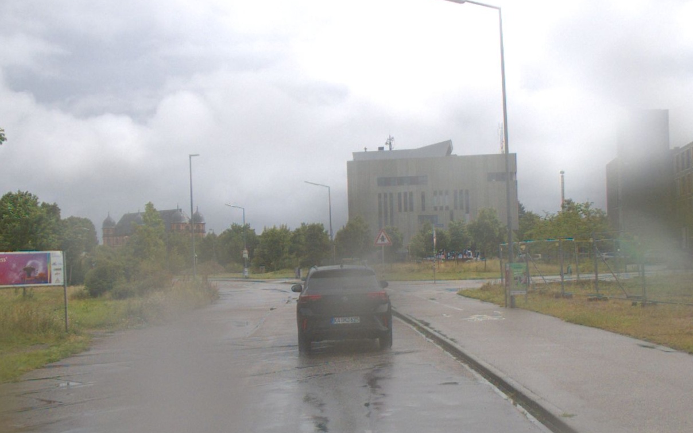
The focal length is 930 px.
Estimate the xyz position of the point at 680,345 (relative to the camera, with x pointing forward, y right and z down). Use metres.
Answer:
(14.44, 5.24, 1.94)

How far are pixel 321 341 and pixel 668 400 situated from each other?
793 cm

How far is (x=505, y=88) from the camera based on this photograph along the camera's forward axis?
88.6 ft

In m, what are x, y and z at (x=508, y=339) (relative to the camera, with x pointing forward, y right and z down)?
(16.94, 2.99, 2.15)

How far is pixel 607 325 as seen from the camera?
1844cm

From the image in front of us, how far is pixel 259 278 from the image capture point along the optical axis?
53.3 ft

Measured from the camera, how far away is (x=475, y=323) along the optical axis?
21311 mm

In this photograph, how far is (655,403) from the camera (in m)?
9.22

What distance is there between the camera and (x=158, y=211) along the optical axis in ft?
186

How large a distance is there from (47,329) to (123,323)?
402cm

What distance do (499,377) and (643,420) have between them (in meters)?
3.94

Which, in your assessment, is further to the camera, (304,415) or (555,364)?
(304,415)

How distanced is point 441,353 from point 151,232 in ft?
140

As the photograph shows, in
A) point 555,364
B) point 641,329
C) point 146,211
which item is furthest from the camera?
point 146,211

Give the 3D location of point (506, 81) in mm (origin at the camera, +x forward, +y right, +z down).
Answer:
(26938, 4621, -3705)

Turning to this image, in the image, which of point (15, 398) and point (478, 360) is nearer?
point (15, 398)

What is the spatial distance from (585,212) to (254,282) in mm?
66975

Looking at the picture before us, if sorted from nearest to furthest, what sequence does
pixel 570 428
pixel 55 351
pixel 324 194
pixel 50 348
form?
pixel 570 428 < pixel 55 351 < pixel 50 348 < pixel 324 194

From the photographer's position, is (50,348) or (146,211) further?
(146,211)

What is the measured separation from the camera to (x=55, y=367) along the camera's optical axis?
15744mm

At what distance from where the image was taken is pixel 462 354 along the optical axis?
15.6 metres

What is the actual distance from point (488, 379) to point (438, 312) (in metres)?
14.4

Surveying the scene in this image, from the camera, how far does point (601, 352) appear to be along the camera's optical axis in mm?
14051
